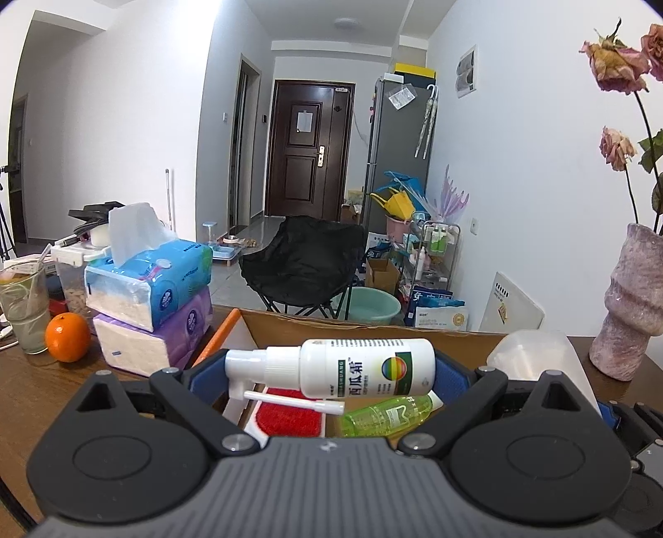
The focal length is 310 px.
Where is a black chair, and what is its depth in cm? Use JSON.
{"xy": [302, 257], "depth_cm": 164.6}
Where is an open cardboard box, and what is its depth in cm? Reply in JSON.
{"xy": [373, 332], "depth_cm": 32.0}
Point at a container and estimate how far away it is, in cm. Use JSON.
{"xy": [534, 353], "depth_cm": 15.7}
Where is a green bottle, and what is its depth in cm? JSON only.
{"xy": [383, 416], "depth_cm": 24.9}
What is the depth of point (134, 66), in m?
1.935
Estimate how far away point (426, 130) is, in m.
2.567
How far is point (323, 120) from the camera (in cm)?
417.5
